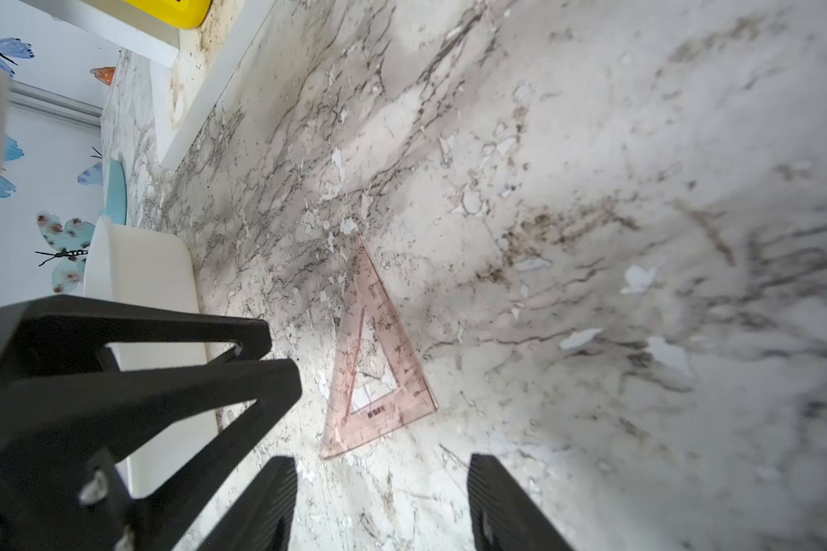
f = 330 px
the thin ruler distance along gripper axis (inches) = 2.2
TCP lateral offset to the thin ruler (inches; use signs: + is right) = -0.4
